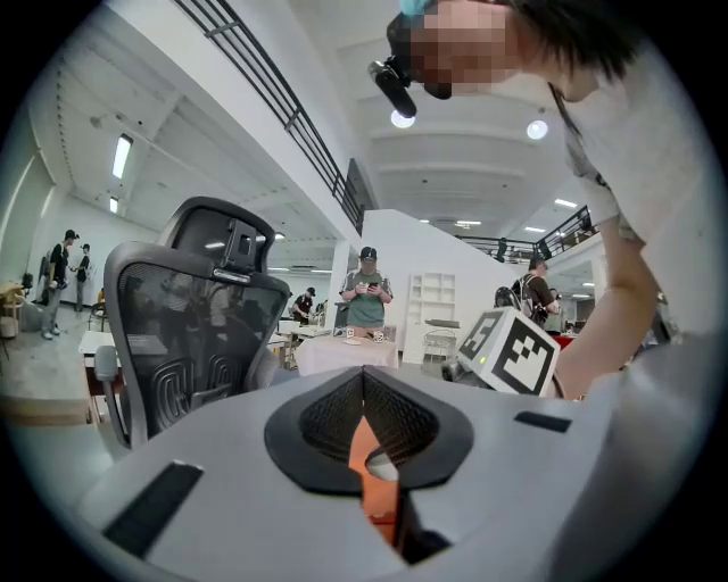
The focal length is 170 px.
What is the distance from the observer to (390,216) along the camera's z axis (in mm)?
4115

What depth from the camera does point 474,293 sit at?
326.9 cm

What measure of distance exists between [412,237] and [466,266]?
140.3 centimetres

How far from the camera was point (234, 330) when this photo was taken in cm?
42.5

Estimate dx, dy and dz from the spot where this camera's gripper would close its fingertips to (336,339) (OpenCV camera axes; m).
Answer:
(-0.223, 0.394, 1.288)

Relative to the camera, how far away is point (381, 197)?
18.121 ft

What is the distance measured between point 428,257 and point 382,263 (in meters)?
1.026

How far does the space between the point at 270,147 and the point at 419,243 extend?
3.326 metres

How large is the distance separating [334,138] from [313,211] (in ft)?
6.373

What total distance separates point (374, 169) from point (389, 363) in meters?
5.295

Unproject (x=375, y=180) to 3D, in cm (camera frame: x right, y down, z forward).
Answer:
(43.9, -328.7, 480.6)

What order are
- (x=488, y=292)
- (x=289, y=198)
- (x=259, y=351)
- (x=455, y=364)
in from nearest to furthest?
(x=455, y=364), (x=259, y=351), (x=289, y=198), (x=488, y=292)

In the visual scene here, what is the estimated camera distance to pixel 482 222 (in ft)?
17.731

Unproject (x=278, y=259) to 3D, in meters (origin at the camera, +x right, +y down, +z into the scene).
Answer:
(-2.856, -0.908, 5.499)

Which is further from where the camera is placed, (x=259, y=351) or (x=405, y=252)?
(x=405, y=252)

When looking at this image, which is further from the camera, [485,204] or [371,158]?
[485,204]

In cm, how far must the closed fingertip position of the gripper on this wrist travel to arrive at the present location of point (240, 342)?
53.1

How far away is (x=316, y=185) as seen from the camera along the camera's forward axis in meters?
2.239

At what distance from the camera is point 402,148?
3877 millimetres

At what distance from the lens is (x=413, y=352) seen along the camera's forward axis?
10.462 ft

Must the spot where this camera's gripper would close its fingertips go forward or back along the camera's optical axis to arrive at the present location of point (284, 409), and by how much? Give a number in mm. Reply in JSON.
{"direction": "back", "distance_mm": 52}

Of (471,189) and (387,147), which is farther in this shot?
(471,189)

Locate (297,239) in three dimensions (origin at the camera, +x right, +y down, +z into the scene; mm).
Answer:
(-1607, -1178, 4070)

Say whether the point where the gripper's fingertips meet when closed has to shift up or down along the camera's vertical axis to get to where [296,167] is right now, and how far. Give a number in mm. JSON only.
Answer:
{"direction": "up", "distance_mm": 1502}

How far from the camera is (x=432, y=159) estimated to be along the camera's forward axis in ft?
13.181

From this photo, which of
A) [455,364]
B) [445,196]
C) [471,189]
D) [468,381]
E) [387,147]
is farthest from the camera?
[445,196]

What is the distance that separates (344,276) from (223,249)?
2932mm
